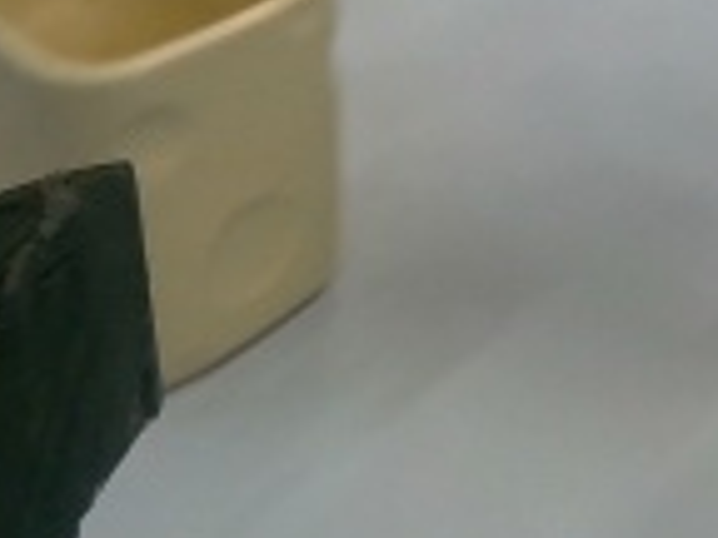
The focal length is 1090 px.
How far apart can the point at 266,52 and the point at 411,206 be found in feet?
0.41

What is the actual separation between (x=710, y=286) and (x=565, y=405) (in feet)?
0.24

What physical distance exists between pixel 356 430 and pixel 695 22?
0.26m

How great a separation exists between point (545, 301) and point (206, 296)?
107 millimetres

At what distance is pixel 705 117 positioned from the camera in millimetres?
410

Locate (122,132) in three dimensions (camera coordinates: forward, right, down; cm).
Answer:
(24.7, -4.9, -3.0)

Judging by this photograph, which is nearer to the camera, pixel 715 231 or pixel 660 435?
pixel 660 435

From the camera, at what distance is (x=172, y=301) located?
0.29 meters

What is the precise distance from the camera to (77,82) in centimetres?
23.7

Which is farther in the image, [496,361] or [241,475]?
[496,361]

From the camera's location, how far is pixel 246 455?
11.96 inches

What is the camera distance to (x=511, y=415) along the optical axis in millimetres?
311

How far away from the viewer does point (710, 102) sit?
41.7 cm

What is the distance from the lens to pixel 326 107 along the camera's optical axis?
28.8cm

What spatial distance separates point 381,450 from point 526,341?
0.06m

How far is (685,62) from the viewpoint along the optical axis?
436 mm

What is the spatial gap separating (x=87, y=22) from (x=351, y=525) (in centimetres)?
15.5

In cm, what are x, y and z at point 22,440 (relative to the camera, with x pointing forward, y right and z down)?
(8.0, -2.2, 1.1)

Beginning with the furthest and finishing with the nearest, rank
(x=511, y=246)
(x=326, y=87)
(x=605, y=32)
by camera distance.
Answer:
(x=605, y=32) > (x=511, y=246) > (x=326, y=87)

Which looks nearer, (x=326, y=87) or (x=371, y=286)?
(x=326, y=87)

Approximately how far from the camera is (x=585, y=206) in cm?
37.3

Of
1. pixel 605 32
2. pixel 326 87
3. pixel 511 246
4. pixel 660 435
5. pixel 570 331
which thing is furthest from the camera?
pixel 605 32

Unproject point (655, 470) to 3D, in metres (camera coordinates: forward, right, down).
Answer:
(0.296, 0.082, 0.056)
